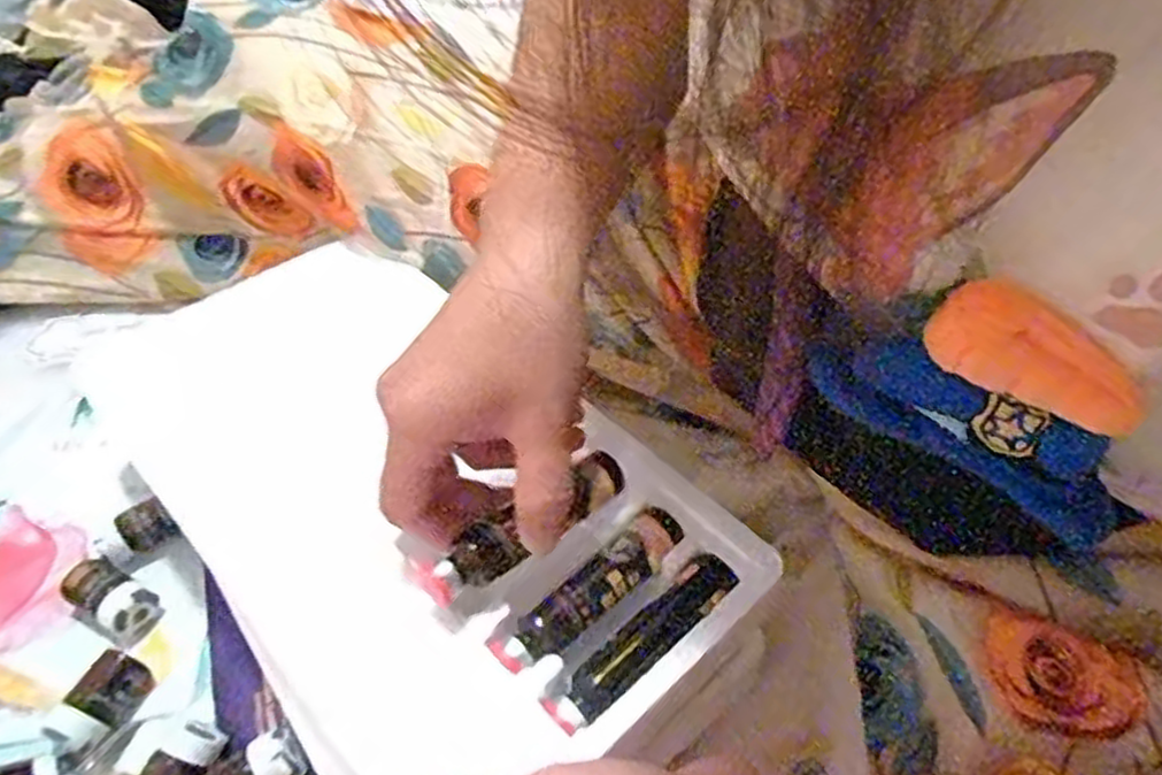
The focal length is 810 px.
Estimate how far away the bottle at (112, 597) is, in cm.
35.8
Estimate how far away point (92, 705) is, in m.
0.323
